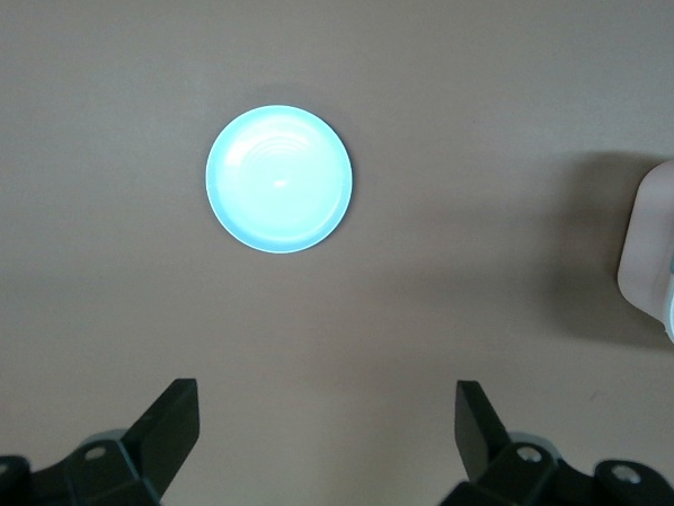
Input: Pretend the robot grabs the blue plate at pixel x=281, y=180 and brings it to the box at pixel x=671, y=264. Does the gripper carry it left or right in the frame?
Output: Right
Input: After the gripper moves 300 mm in its pointing direction, are the fingertips beyond the point level with the blue plate at pixel x=281, y=180?
Output: No
Input: On the screen, to get to the blue plate at pixel x=281, y=180, which vertical direction does the box at pixel x=671, y=264 need to take?
Output: Up
